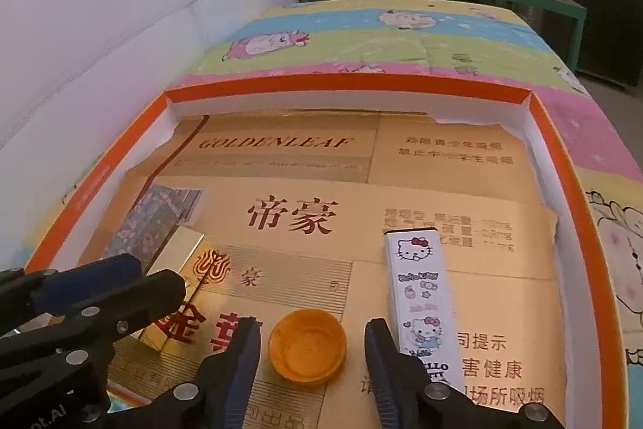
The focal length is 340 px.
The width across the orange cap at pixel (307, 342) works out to 3.0 centimeters.
